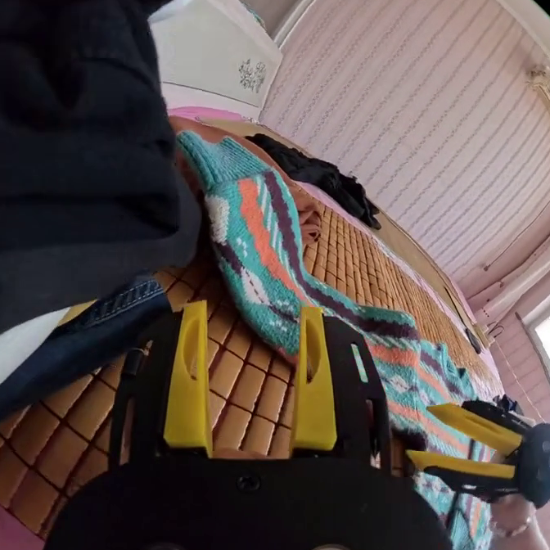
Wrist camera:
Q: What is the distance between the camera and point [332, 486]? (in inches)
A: 1.6
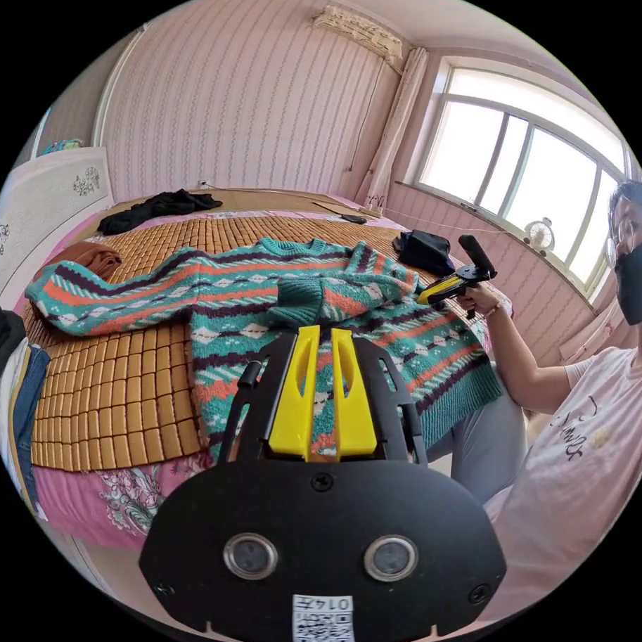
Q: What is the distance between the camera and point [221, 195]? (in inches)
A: 52.1
